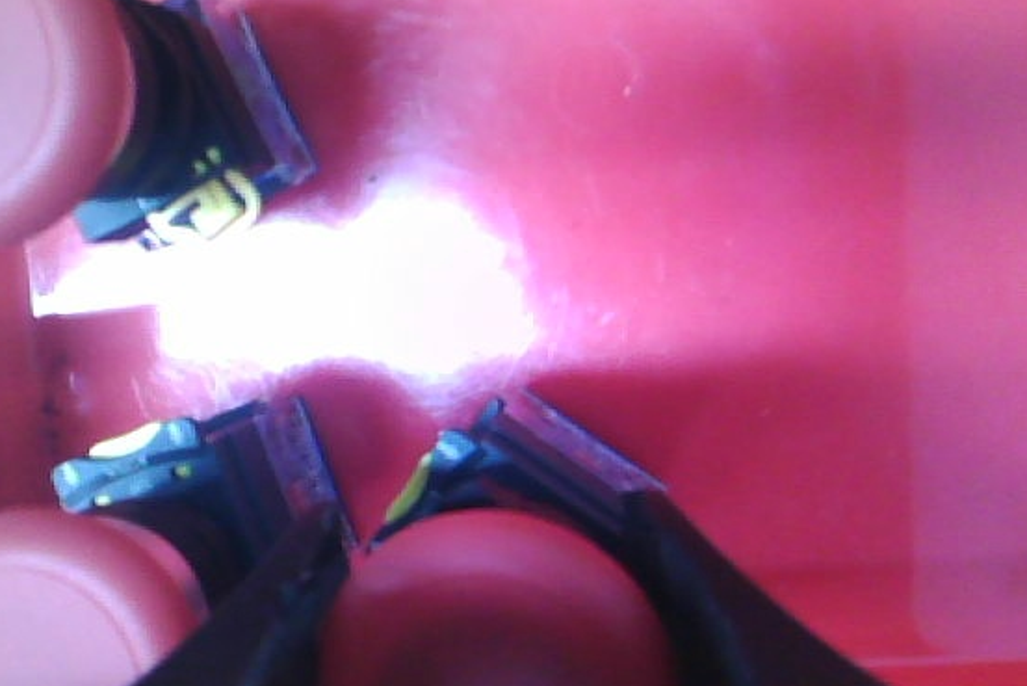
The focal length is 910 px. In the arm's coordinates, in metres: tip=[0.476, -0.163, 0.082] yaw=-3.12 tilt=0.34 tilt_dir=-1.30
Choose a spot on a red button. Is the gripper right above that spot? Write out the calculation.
Red button: at (498, 651)
Where the gripper would land: (500, 572)
Gap right in the image ≈ 0.002 m
Gap up in the image ≈ 0.001 m
Image right, in the arm's axes = (cos(yaw), sin(yaw)) = (cos(-3.12), sin(-3.12)) = (-1.000, -0.022)
Image up, in the arm's axes = (-sin(yaw), cos(yaw)) = (0.022, -1.000)
Move = gap right × image right + gap up × image up = 0.002 × (-1.000, -0.022) + 0.001 × (0.022, -1.000) = (-0.002, -0.001) m
New position = tip + move = (0.476, -0.163) + (-0.002, -0.001) = (0.474, -0.164) m
Distance to move = √((-0.002)² + (-0.001)²) = 0.002 m
Lined up (within 0.02 m)? 0.002 < 0.02, so yes
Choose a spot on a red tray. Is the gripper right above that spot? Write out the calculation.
Red tray: at (779, 175)
Where the gripper would land: (500, 572)
Gap right in the image ≈ 0.046 m
Gap up in the image ≈ 0.055 m
Image right, in the arm's axes = (cos(yaw), sin(yaw)) = (cos(-3.12), sin(-3.12)) = (-1.000, -0.022)
Image up, in the arm's axes = (-sin(yaw), cos(yaw)) = (0.022, -1.000)
Move = gap right × image right + gap up × image up = 0.046 × (-1.000, -0.022) + 0.055 × (0.022, -1.000) = (-0.045, -0.056) m
New position = tip + move = (0.476, -0.163) + (-0.045, -0.056) = (0.431, -0.219) m
Distance to move = √((-0.045)² + (-0.056)²) = 0.072 m
Lined up (within 0.02 m)? 0.072 ≥ 0.02, so no
